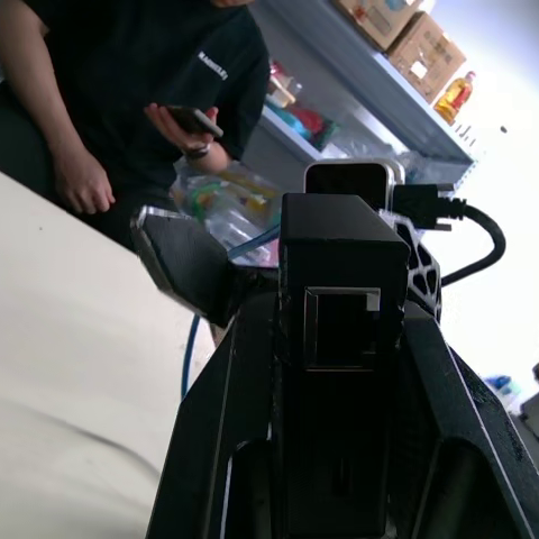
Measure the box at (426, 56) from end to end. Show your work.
Actual span ≈ 22.2 cm
Edges: (403, 33), (449, 79)
Apparent span = √((449 - 403)² + (79 - 33)²) = 65 px
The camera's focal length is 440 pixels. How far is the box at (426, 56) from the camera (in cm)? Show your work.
Distance = focal length × actual span / apparent span = 440 × 22.2 / 65 = 150.3 cm
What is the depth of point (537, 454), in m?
0.310
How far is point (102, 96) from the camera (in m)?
0.904
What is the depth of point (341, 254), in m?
0.073
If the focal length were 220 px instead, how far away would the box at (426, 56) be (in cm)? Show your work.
Distance = focal length × actual span / apparent span = 220 × 22.2 / 65 = 75.1 cm
